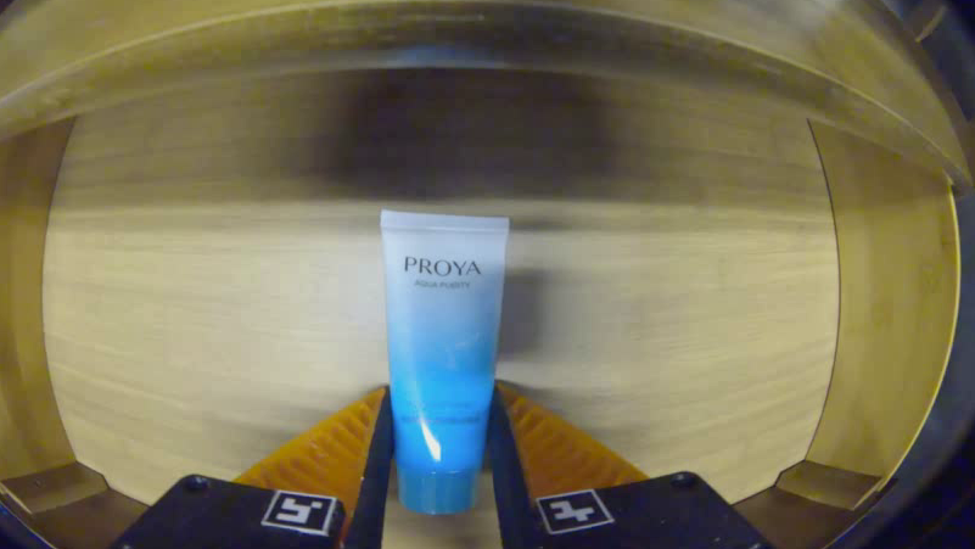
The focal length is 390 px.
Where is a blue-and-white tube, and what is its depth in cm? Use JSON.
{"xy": [443, 351], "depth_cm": 10.7}
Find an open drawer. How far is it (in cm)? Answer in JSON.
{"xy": [205, 331], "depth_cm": 13.2}
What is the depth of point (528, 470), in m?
0.079
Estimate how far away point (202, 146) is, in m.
0.150
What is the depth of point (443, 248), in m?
0.105
